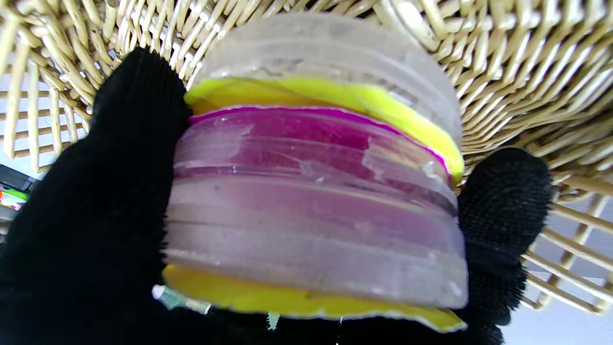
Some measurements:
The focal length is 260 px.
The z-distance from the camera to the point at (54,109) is 5.4in.
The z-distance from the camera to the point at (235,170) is 2.4in.
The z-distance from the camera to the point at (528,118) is 3.7in.
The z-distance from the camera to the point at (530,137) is 4.0in.
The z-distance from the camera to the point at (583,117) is 3.4in.
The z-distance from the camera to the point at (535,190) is 2.6in.
